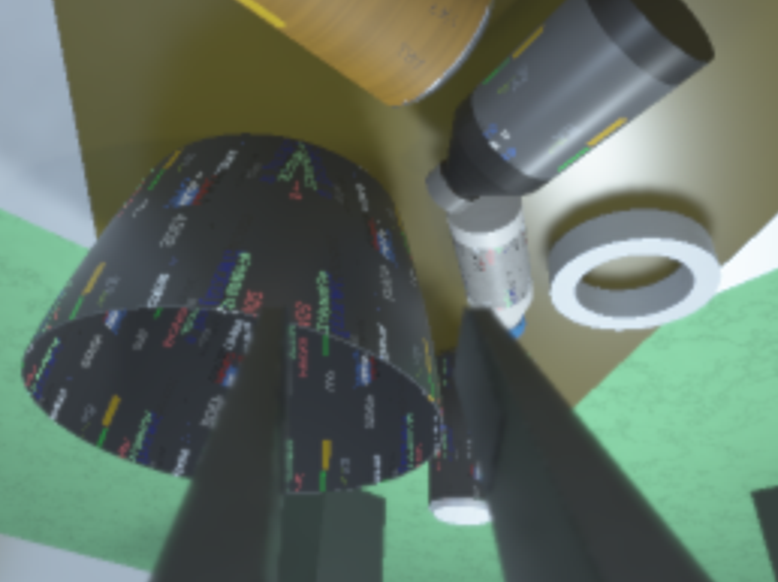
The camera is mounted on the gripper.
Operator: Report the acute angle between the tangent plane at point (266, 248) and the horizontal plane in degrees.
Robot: 81
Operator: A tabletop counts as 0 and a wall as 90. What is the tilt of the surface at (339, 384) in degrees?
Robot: 78
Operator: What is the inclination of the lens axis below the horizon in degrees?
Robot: 34
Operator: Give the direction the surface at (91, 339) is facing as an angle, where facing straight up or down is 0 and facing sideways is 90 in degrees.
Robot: 80
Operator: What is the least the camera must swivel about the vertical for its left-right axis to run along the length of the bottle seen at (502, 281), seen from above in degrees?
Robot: 77
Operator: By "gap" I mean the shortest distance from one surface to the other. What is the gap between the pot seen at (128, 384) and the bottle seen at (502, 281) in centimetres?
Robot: 3
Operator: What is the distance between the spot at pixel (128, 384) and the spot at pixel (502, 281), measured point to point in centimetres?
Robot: 27
